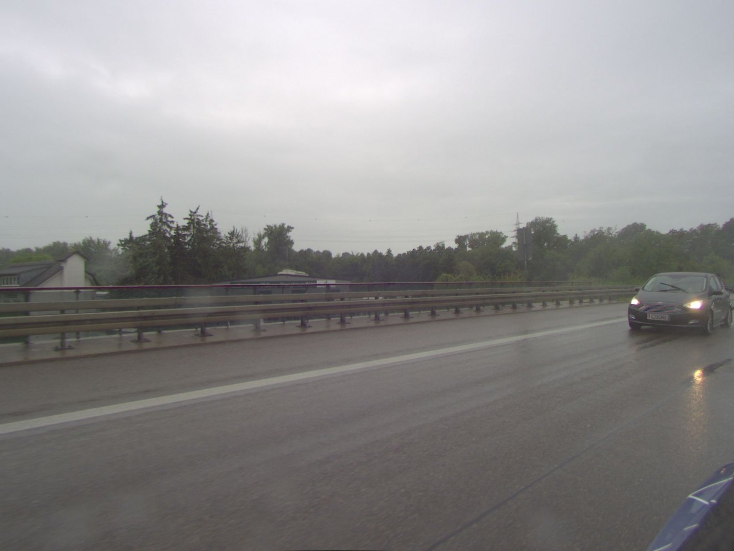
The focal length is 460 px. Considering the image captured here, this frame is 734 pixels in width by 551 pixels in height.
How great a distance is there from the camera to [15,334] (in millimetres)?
7059

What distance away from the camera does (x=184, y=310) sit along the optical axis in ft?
29.5

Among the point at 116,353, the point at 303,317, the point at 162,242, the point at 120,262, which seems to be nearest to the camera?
the point at 116,353

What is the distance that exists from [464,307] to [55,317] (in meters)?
13.7

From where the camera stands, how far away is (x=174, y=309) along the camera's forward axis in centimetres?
883

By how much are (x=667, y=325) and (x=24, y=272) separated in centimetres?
6422

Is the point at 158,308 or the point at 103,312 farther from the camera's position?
the point at 158,308

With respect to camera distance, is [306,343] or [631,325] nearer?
[306,343]

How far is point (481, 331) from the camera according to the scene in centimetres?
1148

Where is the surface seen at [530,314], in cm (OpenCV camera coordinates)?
(572, 130, 1646)

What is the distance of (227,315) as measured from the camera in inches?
381

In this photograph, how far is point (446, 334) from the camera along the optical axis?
34.9 ft

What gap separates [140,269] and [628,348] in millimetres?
47718

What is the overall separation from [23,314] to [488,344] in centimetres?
896

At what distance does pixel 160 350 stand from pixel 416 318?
768 cm

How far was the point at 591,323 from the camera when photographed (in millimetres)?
13760

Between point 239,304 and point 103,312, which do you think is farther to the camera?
point 239,304

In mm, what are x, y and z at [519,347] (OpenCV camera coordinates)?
(2987, 1358, 9172)

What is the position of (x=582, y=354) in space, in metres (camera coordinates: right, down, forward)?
(3.90, 1.38, 8.57)

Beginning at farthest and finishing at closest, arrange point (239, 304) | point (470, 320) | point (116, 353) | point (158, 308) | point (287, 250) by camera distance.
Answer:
point (287, 250), point (470, 320), point (239, 304), point (158, 308), point (116, 353)

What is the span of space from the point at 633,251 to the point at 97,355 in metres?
51.3

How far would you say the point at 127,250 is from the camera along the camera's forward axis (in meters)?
47.2

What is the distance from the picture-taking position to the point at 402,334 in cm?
1063
